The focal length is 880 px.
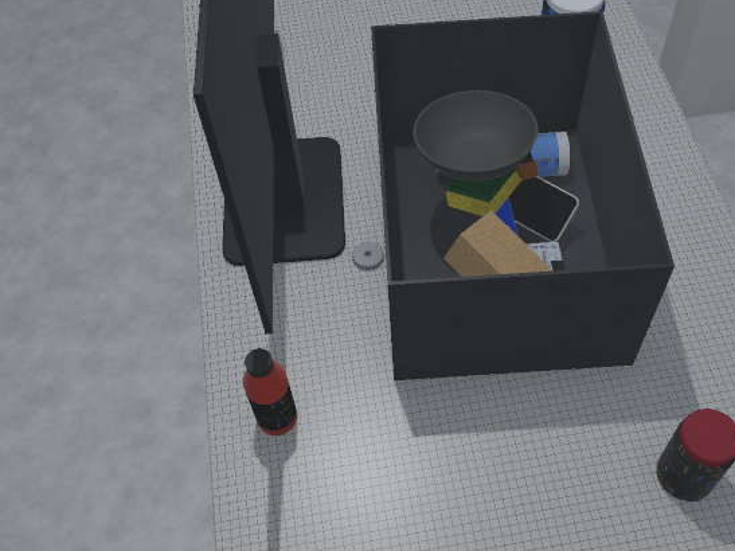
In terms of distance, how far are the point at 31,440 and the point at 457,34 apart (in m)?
1.371

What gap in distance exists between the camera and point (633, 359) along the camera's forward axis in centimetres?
107.9

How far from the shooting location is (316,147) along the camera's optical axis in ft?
4.294

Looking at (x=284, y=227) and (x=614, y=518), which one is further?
(x=284, y=227)

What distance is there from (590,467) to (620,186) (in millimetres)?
345

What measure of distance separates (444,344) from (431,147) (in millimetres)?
262

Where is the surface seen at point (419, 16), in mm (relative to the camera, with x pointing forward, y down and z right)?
(1471, -432, 88)

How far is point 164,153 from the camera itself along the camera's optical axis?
2420mm

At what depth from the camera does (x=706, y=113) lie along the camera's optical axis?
238.7 centimetres

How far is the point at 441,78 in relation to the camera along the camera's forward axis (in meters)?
1.214

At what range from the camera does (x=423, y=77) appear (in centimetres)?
121.0

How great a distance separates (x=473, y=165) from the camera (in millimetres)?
1110

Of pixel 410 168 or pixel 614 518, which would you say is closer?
pixel 614 518

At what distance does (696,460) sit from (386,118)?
64.1cm

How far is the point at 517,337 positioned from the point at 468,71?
399 mm

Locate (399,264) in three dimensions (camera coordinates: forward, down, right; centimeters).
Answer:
(119.3, -1.6, 4.4)

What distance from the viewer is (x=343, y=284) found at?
1183 mm

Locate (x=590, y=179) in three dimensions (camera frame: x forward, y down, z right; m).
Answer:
(1.236, -0.136, 0.315)

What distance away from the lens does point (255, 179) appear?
0.949 m

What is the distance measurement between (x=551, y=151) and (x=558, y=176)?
0.059 metres
